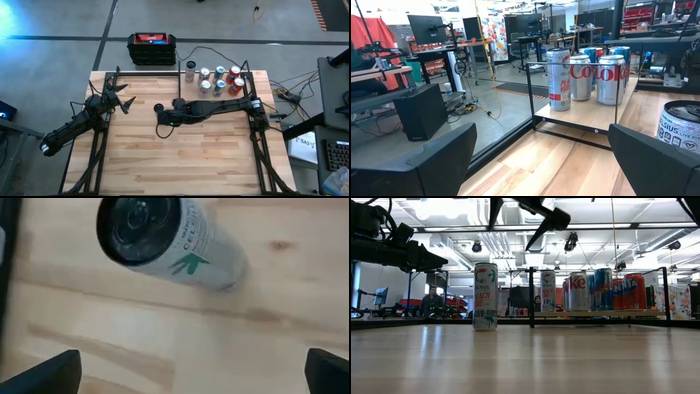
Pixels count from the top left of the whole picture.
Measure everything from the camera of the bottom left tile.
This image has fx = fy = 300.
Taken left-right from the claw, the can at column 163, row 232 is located 14mm to the left.
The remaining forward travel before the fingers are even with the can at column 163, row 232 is 66mm.
